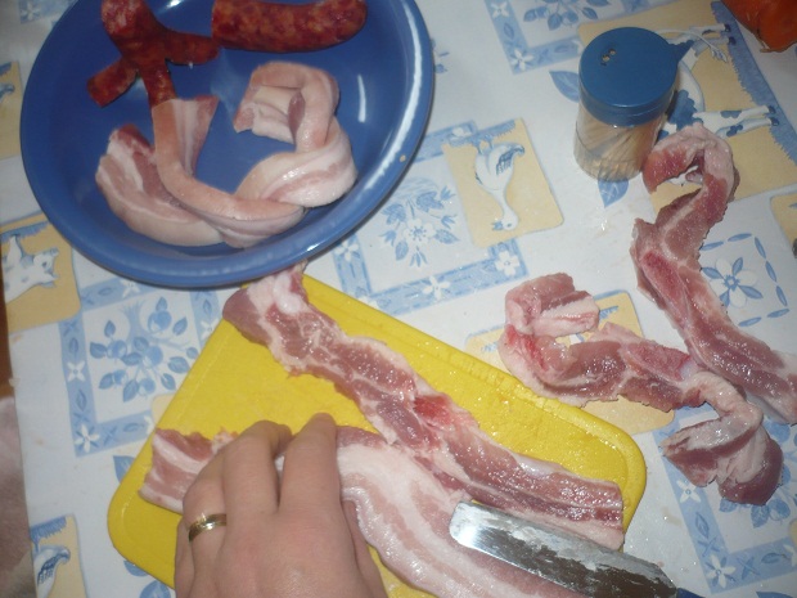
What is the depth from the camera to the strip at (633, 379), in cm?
40.5
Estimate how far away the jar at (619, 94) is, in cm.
43.0
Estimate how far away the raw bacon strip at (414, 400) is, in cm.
40.6
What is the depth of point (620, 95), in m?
0.406
